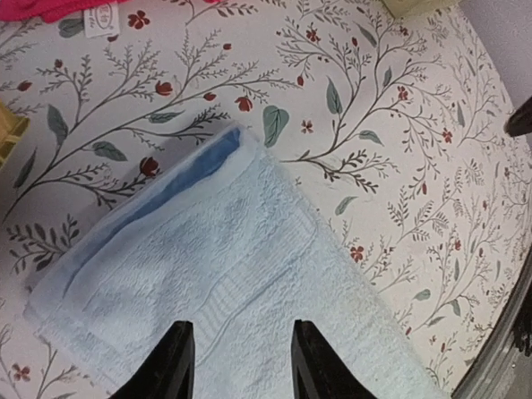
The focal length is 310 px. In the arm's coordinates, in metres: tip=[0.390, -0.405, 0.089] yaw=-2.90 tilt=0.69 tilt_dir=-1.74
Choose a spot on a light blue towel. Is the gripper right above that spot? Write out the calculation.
Light blue towel: at (218, 247)
Spot straight below the gripper: (201, 293)
Error right in the image ≈ 0.010 m
Error up in the image ≈ 0.026 m
Image right, in the arm's axes = (cos(yaw), sin(yaw)) = (cos(-2.90), sin(-2.90)) = (-0.971, -0.239)
Image up, in the arm's axes = (-sin(yaw), cos(yaw)) = (0.239, -0.971)
Move = error right × image right + error up × image up = 0.010 × (-0.971, -0.239) + 0.026 × (0.239, -0.971) = (-0.003, -0.028) m
Target = tip + move = (0.390, -0.405) + (-0.003, -0.028) = (0.387, -0.433) m
Length of the move = √((-0.003)² + (-0.028)²) = 0.028 m
Lined up (within 0.02 m)? 0.028 ≥ 0.02, so no
